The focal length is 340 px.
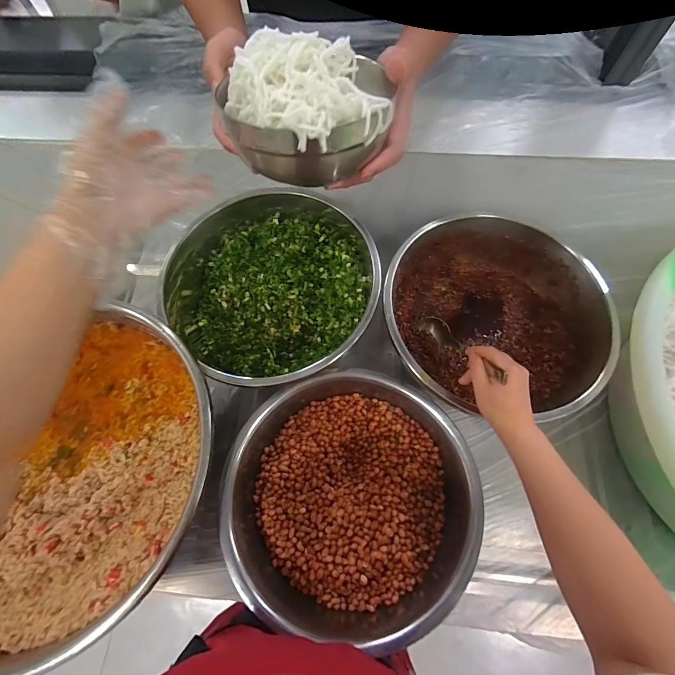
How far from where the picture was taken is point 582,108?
0.532m

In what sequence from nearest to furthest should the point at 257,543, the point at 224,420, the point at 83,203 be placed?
the point at 83,203 < the point at 257,543 < the point at 224,420

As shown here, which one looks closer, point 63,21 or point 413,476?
point 413,476

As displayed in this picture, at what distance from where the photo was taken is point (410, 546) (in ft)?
1.564

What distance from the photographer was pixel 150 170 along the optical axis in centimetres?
34.5

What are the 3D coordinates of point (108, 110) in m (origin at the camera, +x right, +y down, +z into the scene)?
(-0.187, -0.185, 0.277)

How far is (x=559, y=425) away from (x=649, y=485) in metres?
0.147

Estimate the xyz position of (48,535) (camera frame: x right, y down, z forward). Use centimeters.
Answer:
(-34.8, 23.9, 41.0)

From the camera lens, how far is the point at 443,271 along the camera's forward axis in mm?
673

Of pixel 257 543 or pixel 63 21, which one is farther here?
pixel 63 21

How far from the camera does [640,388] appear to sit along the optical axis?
441 mm

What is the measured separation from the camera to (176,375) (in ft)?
1.702

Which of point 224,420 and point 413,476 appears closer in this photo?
point 413,476

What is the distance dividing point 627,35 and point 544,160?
18.6 centimetres

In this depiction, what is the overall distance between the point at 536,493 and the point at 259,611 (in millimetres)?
361

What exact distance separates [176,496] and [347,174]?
0.454 meters

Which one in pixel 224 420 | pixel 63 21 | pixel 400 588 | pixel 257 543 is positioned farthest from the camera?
pixel 63 21

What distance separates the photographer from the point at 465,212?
0.574 m

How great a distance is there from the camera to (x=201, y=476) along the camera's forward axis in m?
0.425

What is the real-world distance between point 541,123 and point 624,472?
584 mm

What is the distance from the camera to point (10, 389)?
264 mm

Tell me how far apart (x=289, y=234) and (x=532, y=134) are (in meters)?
0.428

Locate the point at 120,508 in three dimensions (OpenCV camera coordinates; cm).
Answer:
(-27.8, 21.9, 43.5)
